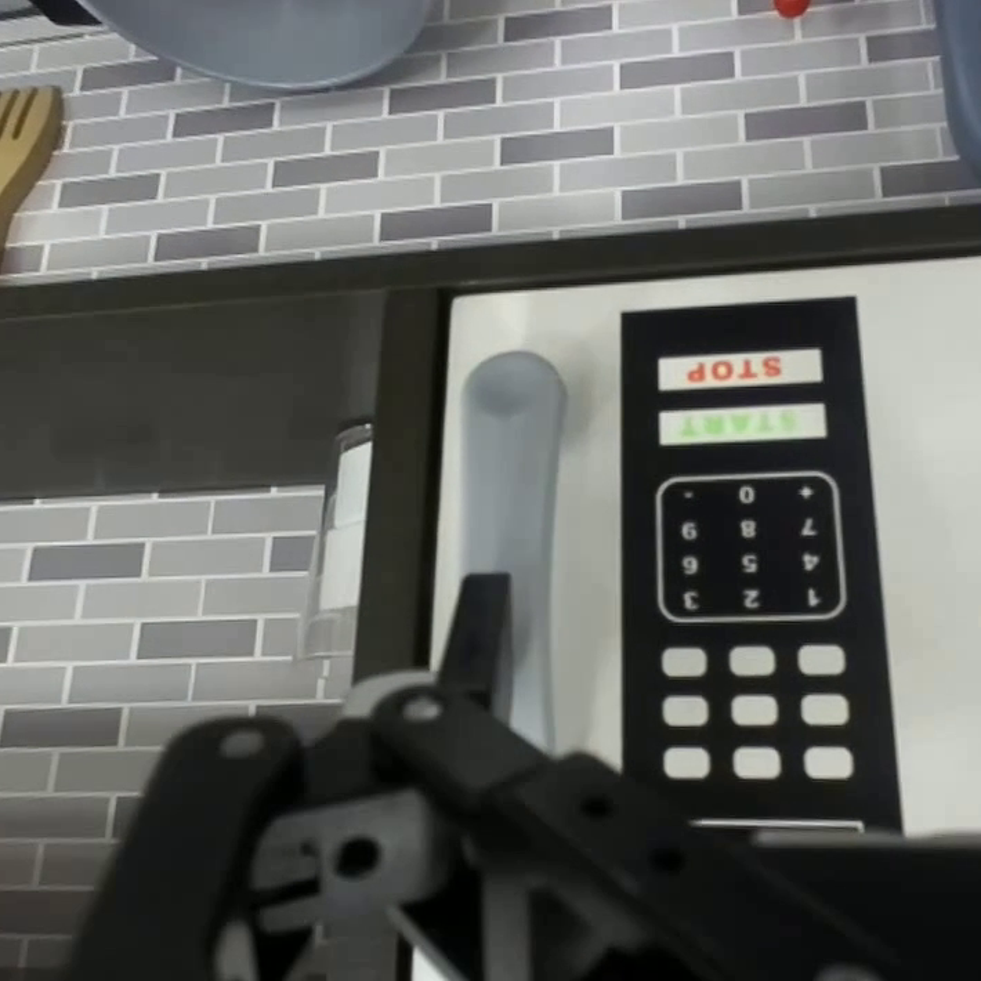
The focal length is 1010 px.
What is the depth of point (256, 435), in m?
0.298
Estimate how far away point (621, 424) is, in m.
0.202
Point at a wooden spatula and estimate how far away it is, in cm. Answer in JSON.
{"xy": [3, 129], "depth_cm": 40.6}
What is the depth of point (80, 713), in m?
0.334
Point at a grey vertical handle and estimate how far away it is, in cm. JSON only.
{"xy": [513, 391], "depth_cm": 18.2}
